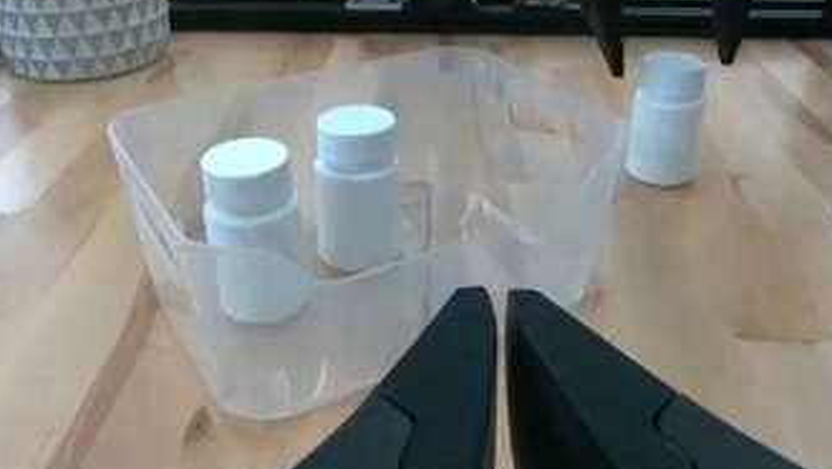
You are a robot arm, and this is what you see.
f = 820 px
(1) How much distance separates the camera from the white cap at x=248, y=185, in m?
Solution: Its depth is about 0.315 m.
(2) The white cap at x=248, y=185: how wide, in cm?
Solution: My estimate is 3.2 cm.
